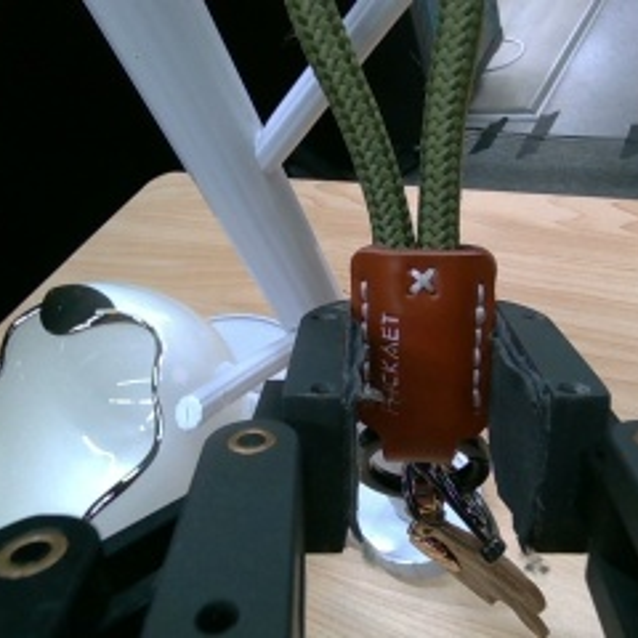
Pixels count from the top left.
(1) Need depth of the brown leather tag at pixel column 424, row 291 from the camera. Round it.
Solution: roughly 3 inches
(2) Quick one: is the brown leather tag at pixel column 424, row 291 under 2 inches wide?
Solution: yep
